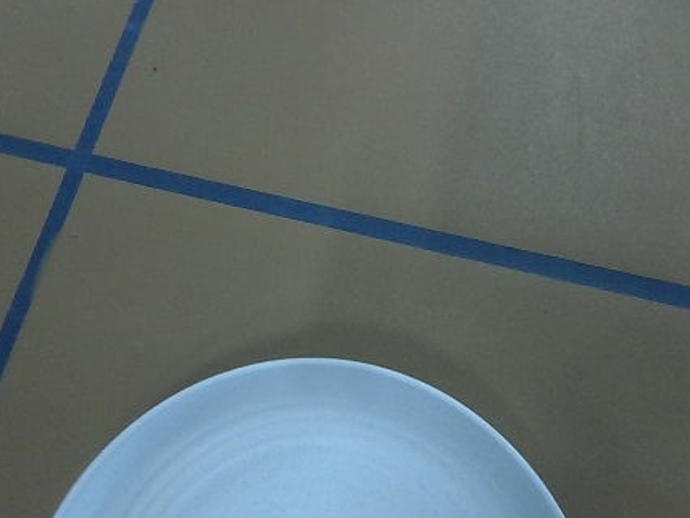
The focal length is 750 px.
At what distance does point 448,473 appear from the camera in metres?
0.31

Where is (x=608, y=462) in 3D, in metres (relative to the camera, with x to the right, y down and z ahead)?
(0.112, 0.086, 0.312)

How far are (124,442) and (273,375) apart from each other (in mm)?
67

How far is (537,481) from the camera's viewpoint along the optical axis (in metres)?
0.29

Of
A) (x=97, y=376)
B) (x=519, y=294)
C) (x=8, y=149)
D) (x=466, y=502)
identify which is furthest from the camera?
(x=8, y=149)

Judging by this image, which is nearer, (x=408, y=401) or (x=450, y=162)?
(x=408, y=401)

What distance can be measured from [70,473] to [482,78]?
0.879 feet

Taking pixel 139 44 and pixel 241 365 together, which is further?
pixel 139 44

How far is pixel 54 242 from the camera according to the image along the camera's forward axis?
0.38m

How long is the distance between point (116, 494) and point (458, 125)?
22.5 cm

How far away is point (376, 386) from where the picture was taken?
313 mm

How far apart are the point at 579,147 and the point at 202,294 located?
0.19m

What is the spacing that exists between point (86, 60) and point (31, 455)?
0.20 m

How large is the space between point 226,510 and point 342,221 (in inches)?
5.43

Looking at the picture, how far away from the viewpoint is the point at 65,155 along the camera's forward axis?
1.287 feet

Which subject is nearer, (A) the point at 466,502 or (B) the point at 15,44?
(A) the point at 466,502

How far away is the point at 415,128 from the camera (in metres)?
0.36

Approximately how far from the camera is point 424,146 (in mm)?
360

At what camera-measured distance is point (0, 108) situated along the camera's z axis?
1.333 ft

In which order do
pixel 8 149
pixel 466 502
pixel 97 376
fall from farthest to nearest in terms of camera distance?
pixel 8 149 → pixel 97 376 → pixel 466 502

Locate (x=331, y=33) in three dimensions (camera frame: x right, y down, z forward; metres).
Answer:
(-0.007, -0.117, 0.384)

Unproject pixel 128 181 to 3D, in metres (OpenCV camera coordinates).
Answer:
(-0.108, -0.039, 0.382)

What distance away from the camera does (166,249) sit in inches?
14.56
